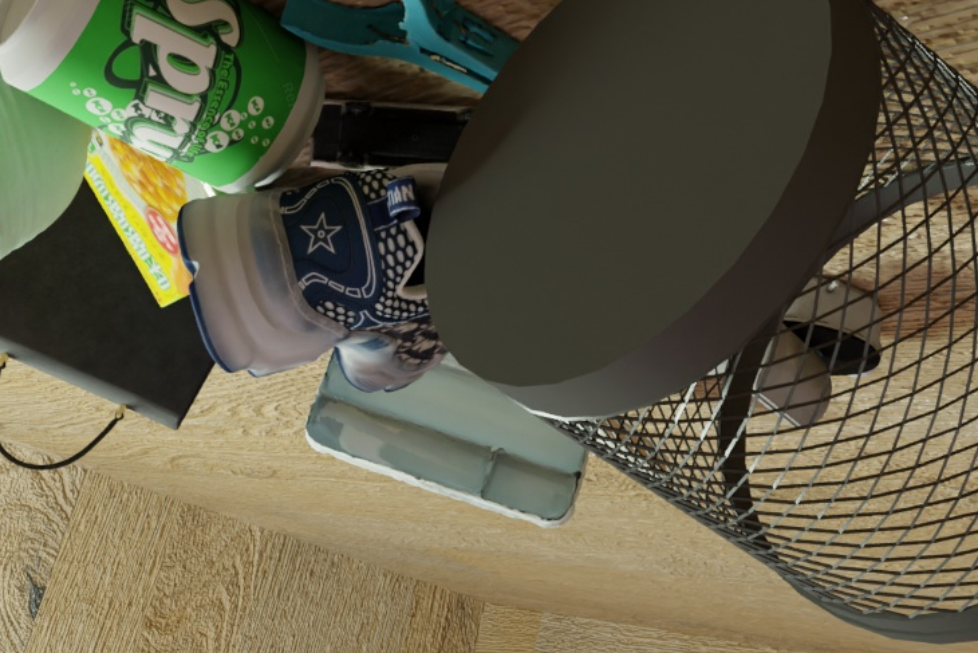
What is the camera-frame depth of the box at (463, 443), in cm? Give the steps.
Opposite edges: (320, 383), (583, 472)
Actual size parallel to the image plane ≈ 19.5 cm
Size in pixels = sqrt((583 - 320)^2 + (472 - 383)^2) = 278 px
Focal length ≈ 1230 px
Depth = focal length * actual size / size in pixels = 1230 * 19.5 / 278 = 86.3 cm
